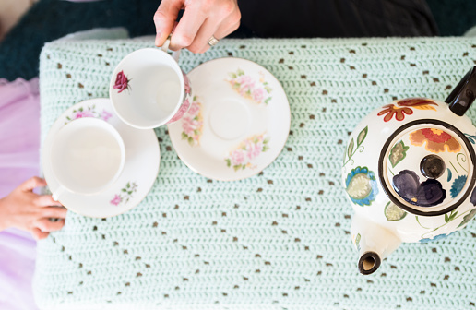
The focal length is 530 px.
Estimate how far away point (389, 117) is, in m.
0.517
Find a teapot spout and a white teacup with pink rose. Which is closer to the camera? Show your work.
Teapot spout: pixel (372, 244), depth ≈ 50.4 cm
White teacup with pink rose: pixel (149, 89), depth ≈ 59.9 cm
Depths: 50.4 < 59.9
Closer to the camera: teapot spout
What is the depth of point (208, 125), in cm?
62.6
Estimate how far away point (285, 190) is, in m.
0.630
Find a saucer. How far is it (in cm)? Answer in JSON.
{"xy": [232, 120], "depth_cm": 62.5}
